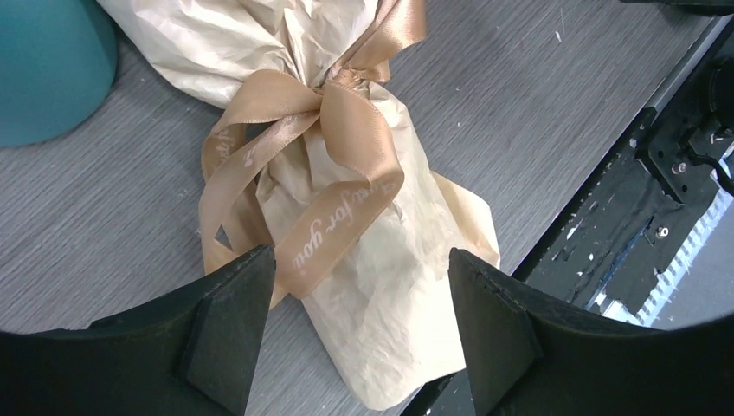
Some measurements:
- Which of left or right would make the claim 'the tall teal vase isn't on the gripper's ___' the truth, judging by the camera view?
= right
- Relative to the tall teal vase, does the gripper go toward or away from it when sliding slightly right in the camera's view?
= away from
